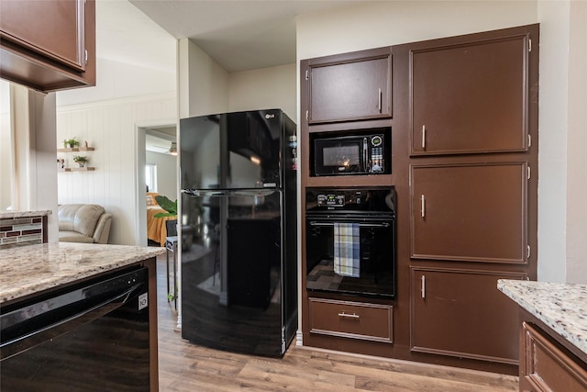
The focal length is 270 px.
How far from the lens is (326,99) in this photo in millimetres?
2027

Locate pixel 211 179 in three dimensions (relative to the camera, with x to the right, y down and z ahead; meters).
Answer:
(-0.63, -0.13, 2.07)

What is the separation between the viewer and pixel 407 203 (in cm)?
188

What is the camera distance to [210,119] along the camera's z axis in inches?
81.4

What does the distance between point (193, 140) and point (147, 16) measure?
1090mm

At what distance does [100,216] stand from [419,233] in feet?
14.5

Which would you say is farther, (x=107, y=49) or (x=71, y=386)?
(x=107, y=49)

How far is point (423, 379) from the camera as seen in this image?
172 centimetres

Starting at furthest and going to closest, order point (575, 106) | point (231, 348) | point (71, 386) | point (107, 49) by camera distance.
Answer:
1. point (107, 49)
2. point (231, 348)
3. point (575, 106)
4. point (71, 386)

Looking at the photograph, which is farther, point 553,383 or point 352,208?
point 352,208

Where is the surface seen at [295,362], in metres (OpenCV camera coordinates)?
(0.02, 1.18, 1.92)

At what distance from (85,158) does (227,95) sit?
10.1 ft

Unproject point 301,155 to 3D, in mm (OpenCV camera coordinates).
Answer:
(60, -313, 2090)

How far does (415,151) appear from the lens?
1.85 metres

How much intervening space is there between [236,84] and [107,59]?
8.73 feet

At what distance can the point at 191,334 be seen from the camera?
85.5 inches

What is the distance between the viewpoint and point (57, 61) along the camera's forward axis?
108 centimetres

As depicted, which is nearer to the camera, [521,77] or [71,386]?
[71,386]

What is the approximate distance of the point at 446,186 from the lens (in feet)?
5.92

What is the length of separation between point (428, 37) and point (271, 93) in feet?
5.24

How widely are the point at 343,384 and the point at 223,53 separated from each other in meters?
2.93

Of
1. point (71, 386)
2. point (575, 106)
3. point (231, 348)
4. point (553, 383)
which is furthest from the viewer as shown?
point (231, 348)

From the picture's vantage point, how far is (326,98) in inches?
79.7
